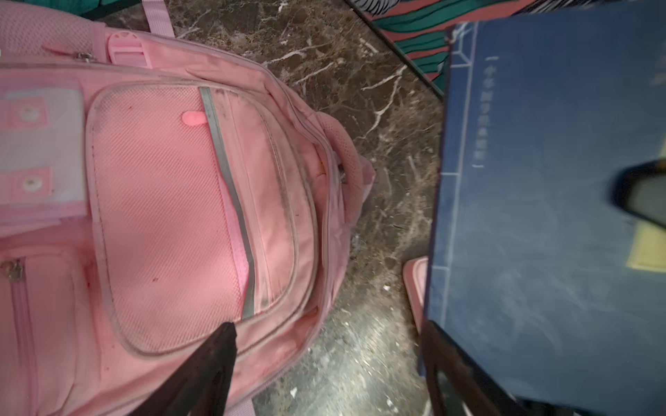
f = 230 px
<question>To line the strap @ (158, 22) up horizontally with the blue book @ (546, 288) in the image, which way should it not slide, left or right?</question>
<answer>left</answer>
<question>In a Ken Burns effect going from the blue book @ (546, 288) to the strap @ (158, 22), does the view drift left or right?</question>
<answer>left</answer>
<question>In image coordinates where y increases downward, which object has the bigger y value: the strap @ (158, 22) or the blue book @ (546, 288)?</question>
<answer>the blue book</answer>
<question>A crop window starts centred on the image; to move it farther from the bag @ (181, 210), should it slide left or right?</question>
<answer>right</answer>
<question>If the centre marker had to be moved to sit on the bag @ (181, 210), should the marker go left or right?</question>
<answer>left</answer>
